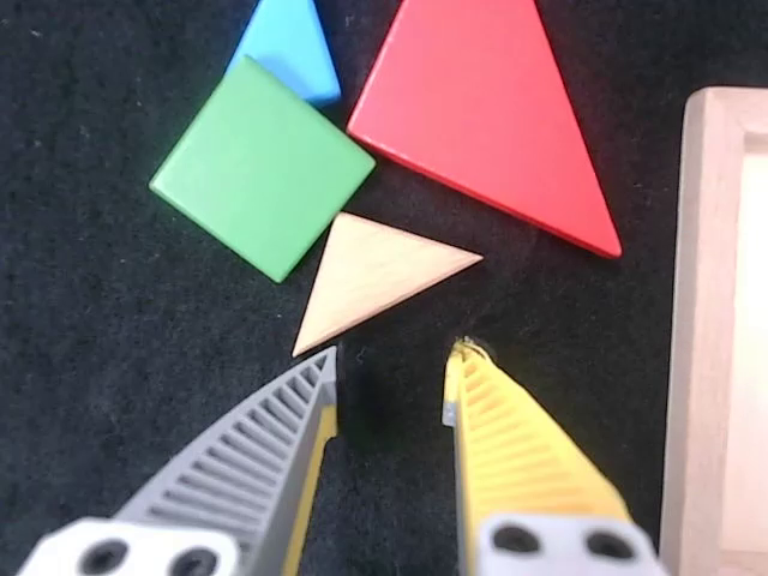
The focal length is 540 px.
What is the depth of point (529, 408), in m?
0.104
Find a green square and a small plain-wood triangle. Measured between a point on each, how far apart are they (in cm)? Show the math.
Green square: pixel (265, 169), depth ≈ 11.8 cm
Small plain-wood triangle: pixel (373, 277), depth ≈ 12.3 cm
Offset in the image plane ≈ 3.3 cm
Depth offset = 12.3 − 11.8 = 0.5 cm
Total distance = √(offset in the image plane² + depth offset²) = √(3.3² + 0.5²) = 3.3 cm
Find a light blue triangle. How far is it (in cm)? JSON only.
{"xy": [287, 48], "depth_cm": 12.1}
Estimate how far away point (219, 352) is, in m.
0.132
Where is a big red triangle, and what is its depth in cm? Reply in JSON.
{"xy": [492, 119], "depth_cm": 12.3}
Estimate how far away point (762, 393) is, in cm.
13.1
